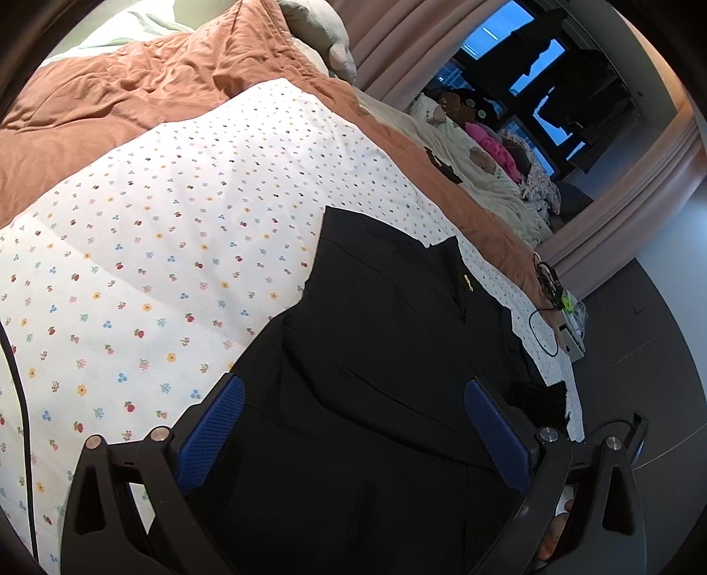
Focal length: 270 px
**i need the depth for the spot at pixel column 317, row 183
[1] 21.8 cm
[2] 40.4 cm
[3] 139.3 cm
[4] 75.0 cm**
[2]

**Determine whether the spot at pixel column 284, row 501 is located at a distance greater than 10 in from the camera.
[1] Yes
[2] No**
[2]

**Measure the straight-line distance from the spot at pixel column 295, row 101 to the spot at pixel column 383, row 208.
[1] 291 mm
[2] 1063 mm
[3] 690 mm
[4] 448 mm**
[1]

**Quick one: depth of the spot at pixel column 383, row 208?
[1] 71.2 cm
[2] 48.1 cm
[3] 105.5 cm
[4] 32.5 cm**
[2]

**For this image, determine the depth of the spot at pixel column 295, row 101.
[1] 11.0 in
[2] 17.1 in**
[2]

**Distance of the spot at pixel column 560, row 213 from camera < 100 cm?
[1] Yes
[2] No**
[2]

